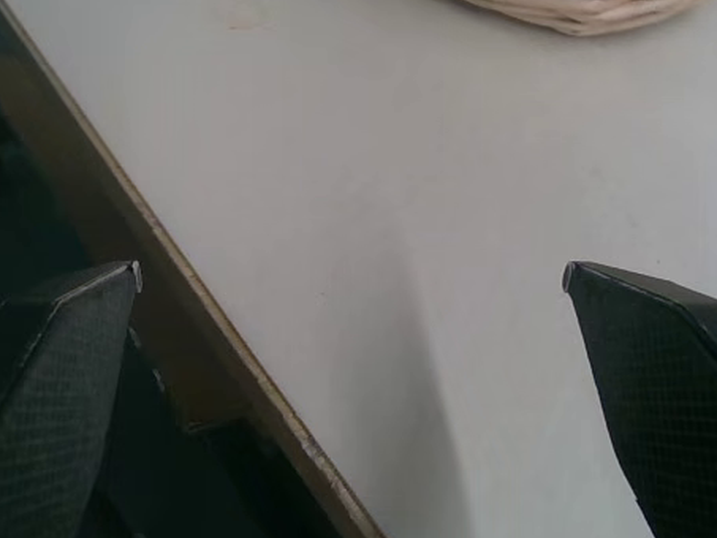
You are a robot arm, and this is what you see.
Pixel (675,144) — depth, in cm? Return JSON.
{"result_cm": 19.9}

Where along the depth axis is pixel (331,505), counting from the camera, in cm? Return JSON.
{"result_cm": 13.1}

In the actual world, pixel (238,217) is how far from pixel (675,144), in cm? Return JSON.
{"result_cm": 13.9}

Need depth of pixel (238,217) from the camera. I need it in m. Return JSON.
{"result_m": 0.155}

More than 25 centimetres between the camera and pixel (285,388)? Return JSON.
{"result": false}

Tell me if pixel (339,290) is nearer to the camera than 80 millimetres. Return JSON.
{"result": false}

